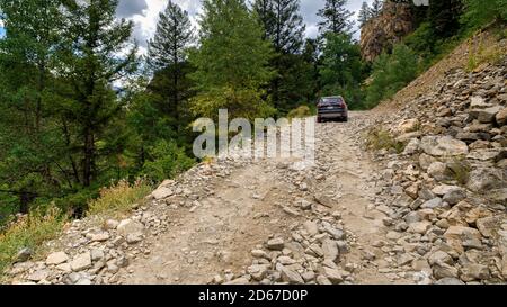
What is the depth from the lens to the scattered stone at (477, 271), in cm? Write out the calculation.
Edge pixels: (460, 273), (489, 271)
True size across the view ≈ 37.0 cm
Size in pixels = √((489 − 460)² + (273 − 271)²) = 29 px
Focal length ≈ 310 px
Distance = focal length × true size / size in pixels = 310 × 37.0 / 29 = 395.5 cm
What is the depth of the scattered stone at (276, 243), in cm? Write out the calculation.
Edge pixels: (266, 243), (284, 243)
True size across the view ≈ 28.9 cm
Size in pixels = 284 − 266 = 18 px
Distance = focal length × true size / size in pixels = 310 × 28.9 / 18 = 497.7 cm
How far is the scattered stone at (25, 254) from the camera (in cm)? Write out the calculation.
Edge pixels: (15, 259), (32, 249)
True size across the view ≈ 30.7 cm
Size in pixels = √((32 − 15)² + (259 − 249)²) = 20 px
Distance = focal length × true size / size in pixels = 310 × 30.7 / 20 = 475.9 cm
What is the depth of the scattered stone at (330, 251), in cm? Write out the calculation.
Edge pixels: (330, 239), (330, 260)
True size across the view ≈ 32.6 cm
Size in pixels = 260 − 239 = 21 px
Distance = focal length × true size / size in pixels = 310 × 32.6 / 21 = 481.2 cm
